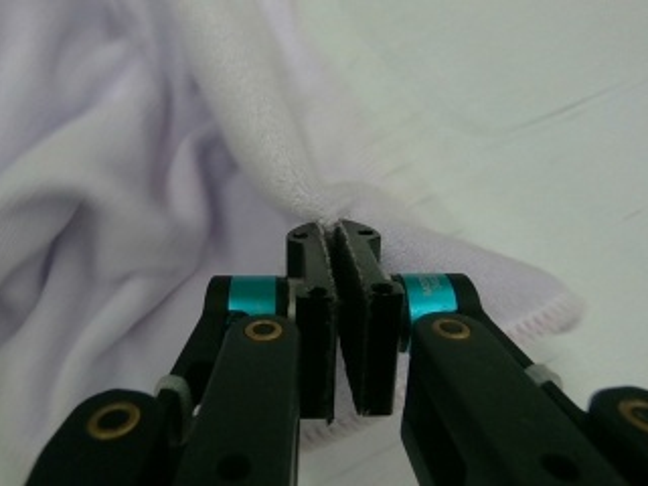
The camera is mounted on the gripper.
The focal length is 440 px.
Query: Straight-line distance, pixel column 450, row 254 to the towel at column 57, row 203 in millimeters? Reply in plain English.
Result: ~122mm
Query: How far away does pixel column 576, row 191 sit from the point where this was shot in millimeters? Reply in plain English.
Result: Roughly 188mm from the viewpoint.
Query: Compute the depth of pixel column 529, row 201 in camera coordinates. Report lengths in millimeters. Reply in plain English.
Result: Roughly 184mm.
Query: Estimate the distance that separates pixel column 576, row 191 and pixel column 541, row 102. Report lengths in millimeters. Reply in plain English.
Result: Looks like 46mm.
Query: Is the distance from the camera to the towel at column 57, row 203 smaller than the distance from the camera to pixel column 438, row 114? Write 1 for yes and 0 for no.
Result: 1
